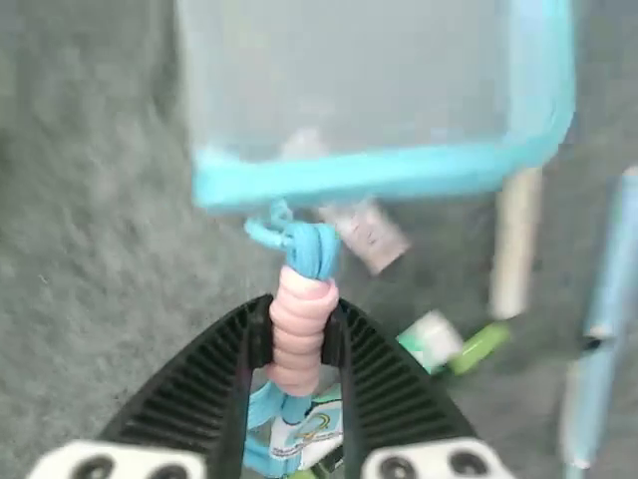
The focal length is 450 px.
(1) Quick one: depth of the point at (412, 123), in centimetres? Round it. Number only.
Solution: 17
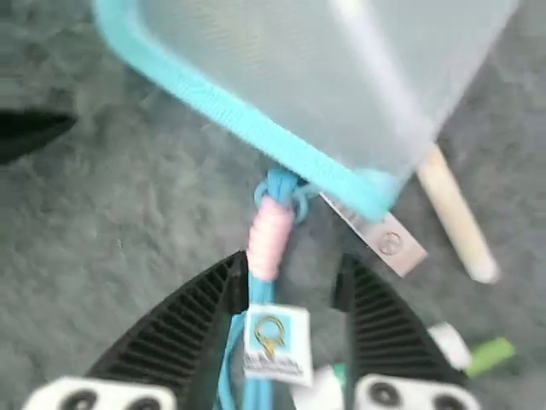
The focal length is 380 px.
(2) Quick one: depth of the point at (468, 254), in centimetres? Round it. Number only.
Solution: 17
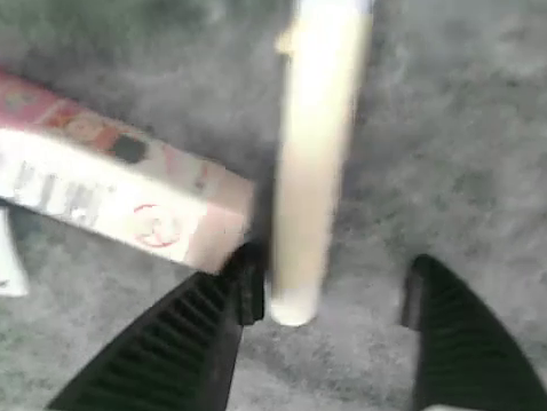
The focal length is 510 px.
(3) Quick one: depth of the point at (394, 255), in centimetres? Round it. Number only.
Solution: 12
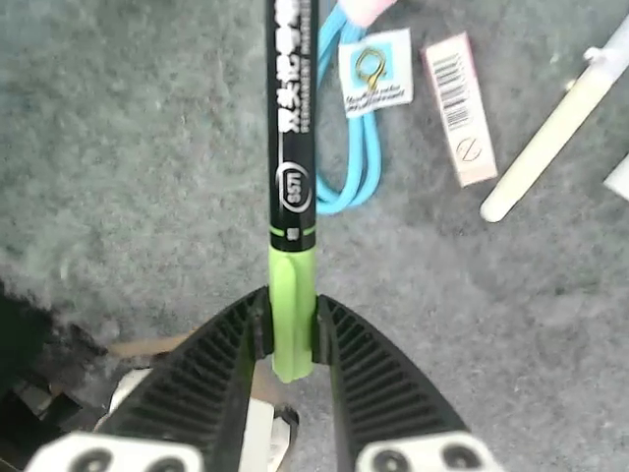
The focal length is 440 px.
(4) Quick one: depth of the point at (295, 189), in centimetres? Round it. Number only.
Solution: 11
